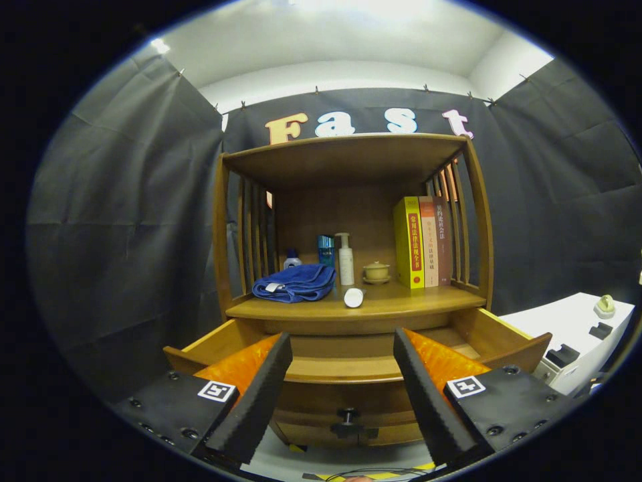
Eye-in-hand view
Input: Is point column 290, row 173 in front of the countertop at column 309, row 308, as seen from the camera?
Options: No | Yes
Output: No
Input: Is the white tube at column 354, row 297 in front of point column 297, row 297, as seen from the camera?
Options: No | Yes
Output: Yes
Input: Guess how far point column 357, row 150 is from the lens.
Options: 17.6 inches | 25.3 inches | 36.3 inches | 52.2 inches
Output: 17.6 inches
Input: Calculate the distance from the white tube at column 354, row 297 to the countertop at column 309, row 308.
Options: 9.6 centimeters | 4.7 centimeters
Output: 9.6 centimeters
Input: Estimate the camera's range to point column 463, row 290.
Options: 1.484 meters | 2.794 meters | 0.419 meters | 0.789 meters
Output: 0.419 meters
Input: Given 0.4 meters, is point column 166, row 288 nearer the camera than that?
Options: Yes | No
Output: No
